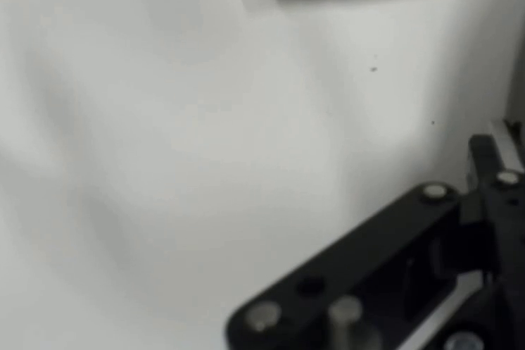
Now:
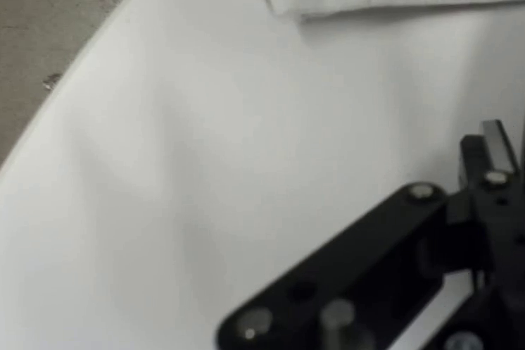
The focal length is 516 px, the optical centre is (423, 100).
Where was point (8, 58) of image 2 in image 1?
out of view
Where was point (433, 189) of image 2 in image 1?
on the gripper
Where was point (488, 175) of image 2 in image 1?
on the gripper
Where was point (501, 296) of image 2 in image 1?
on the gripper
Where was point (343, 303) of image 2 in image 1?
on the gripper
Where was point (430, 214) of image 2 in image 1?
on the gripper
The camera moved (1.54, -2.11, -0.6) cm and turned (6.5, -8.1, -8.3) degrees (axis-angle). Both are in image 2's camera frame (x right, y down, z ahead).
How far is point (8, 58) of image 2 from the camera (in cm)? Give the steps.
In image 1: out of view, so can't triangulate
Depth by eye ≈ 75.9 cm
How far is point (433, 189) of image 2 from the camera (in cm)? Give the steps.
In image 1: it moves with the camera, so can't triangulate
Depth by eye ≈ 12.2 cm
